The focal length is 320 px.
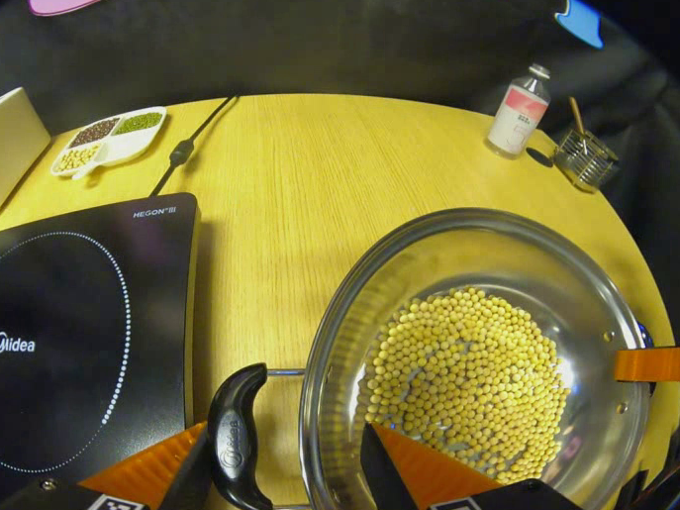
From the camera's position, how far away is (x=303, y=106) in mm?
391

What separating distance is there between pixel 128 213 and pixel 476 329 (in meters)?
0.27

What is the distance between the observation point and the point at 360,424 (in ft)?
0.54

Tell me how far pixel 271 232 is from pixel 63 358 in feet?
0.61

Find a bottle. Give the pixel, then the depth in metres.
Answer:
(520,109), 0.321 metres

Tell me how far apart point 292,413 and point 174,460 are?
96 millimetres

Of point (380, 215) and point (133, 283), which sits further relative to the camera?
point (380, 215)

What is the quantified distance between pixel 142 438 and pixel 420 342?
0.18 m

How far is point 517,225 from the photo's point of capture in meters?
0.19

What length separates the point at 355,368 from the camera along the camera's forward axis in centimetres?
18.0

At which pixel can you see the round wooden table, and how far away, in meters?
[290,186], 0.288 meters

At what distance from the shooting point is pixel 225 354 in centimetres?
18.7

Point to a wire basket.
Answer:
[587, 158]

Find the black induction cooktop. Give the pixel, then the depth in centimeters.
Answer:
[52, 335], 12.8 centimeters

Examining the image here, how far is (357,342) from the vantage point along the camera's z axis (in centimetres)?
17.9

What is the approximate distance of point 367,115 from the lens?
0.39 metres

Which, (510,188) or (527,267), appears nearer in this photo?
(527,267)

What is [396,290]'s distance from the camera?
19.7 cm

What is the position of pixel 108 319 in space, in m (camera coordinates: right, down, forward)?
(-0.132, 0.038, 0.142)

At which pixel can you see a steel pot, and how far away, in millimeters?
(478,255), 209 millimeters

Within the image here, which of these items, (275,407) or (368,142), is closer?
(275,407)

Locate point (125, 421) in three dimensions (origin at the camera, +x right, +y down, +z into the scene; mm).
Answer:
(-107, 93, 111)
